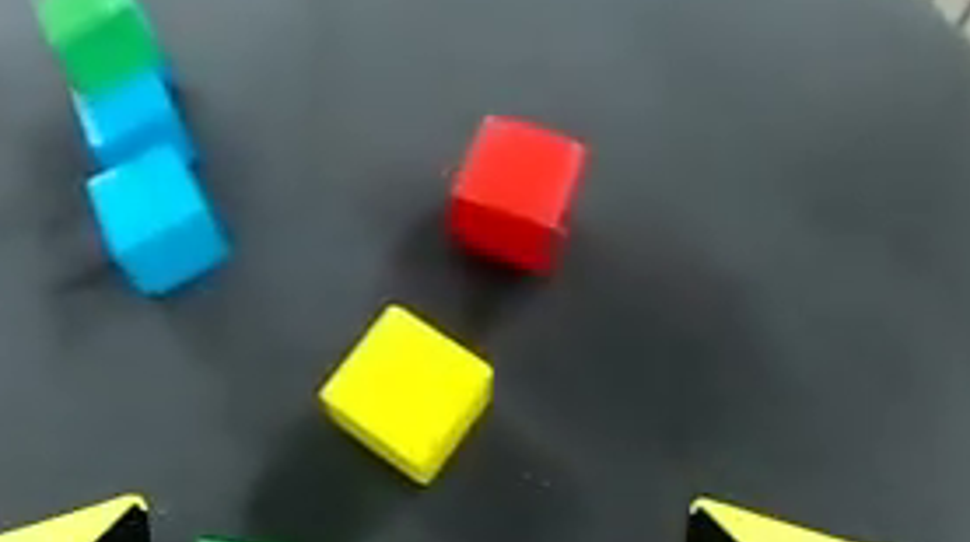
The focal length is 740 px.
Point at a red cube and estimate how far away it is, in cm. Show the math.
Position in the image: (516, 176)
Edge pixels: (493, 256), (540, 128)
Apparent size = √((540 - 493)² + (256 - 128)²) = 136 px
Real size ≈ 4.0 cm
Depth = focal length · real size / apparent size = 740 · 4.0 / 136 = 21.8 cm
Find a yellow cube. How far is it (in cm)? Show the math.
Position in the image: (407, 393)
Edge pixels: (350, 349), (463, 431)
Apparent size = √((463 - 350)² + (431 - 349)²) = 140 px
Real size ≈ 3.5 cm
Depth = focal length · real size / apparent size = 740 · 3.5 / 140 = 18.5 cm
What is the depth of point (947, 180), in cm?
23.1
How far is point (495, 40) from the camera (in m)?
0.273
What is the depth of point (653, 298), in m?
0.218
